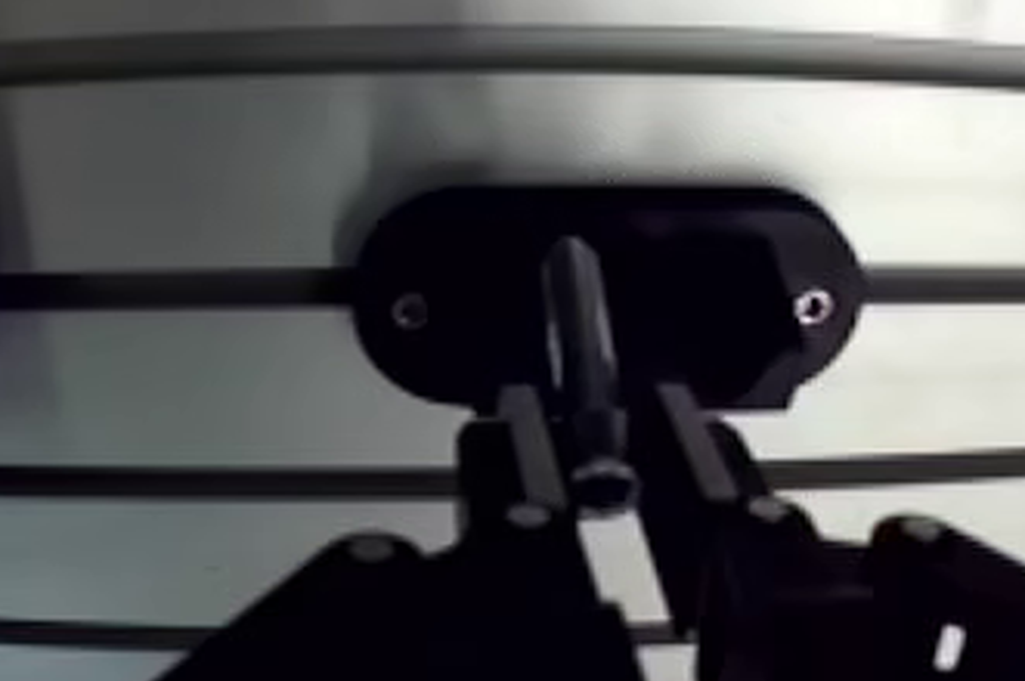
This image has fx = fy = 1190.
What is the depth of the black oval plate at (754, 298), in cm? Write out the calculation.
Actual size ≈ 10.5 cm
Edges: (351, 297), (868, 297)
Apparent size = 868 − 351 = 517 px
Distance from the camera = focal length × actual size ÷ apparent size = 1190 × 10.5 ÷ 517 = 24.2 cm
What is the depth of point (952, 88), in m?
0.218
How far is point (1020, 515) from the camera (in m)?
0.269
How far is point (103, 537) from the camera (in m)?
0.276
